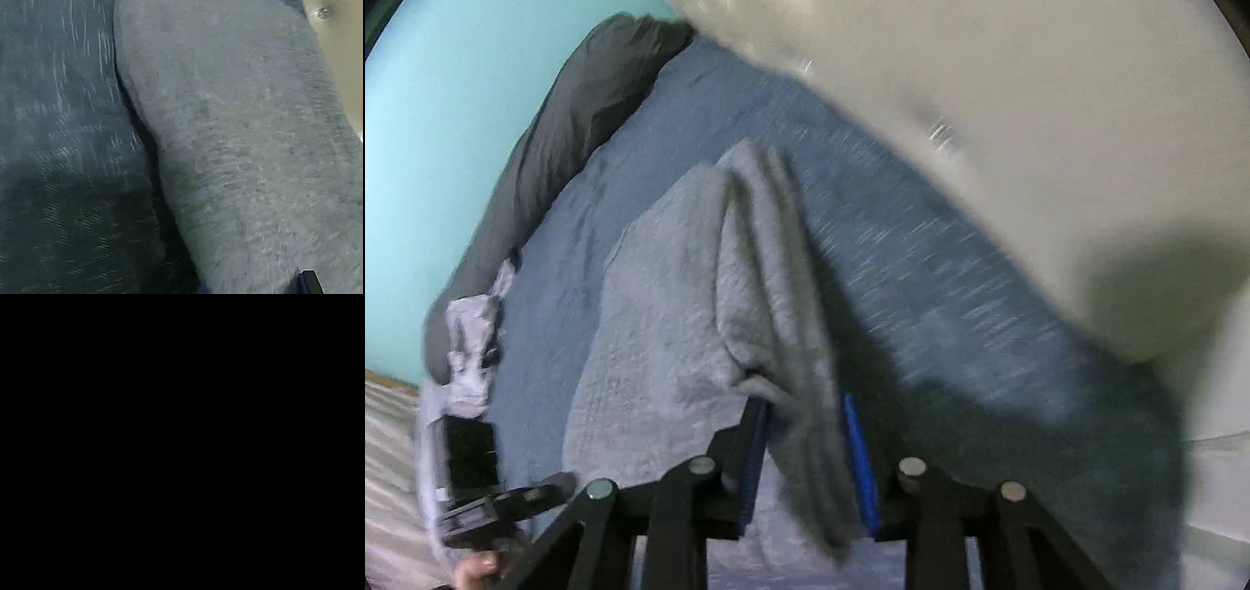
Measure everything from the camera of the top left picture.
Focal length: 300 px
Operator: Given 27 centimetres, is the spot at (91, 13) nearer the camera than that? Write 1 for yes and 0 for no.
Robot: 1
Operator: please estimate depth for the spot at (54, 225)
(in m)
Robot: about 0.148 metres
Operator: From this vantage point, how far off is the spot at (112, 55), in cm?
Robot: about 20.1 centimetres
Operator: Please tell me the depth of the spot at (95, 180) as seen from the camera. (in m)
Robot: about 0.171 metres
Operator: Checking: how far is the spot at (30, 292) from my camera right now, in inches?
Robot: about 5.0 inches
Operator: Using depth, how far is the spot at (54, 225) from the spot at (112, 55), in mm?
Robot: about 116 millimetres
